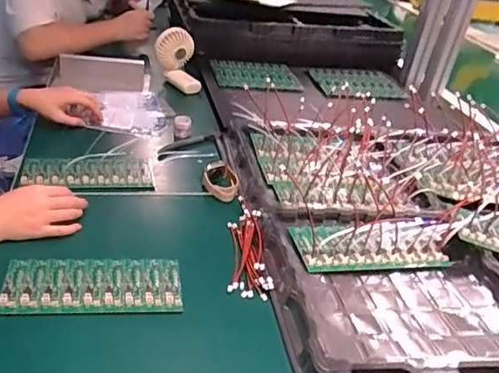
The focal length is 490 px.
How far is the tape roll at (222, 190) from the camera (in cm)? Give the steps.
Opposite edges: (221, 160), (221, 201)
True size ≈ 6.2 cm
Size in the image = 201 − 160 = 41 px
Depth = focal length × true size / size in the image = 490 × 6.2 / 41 = 74.1 cm
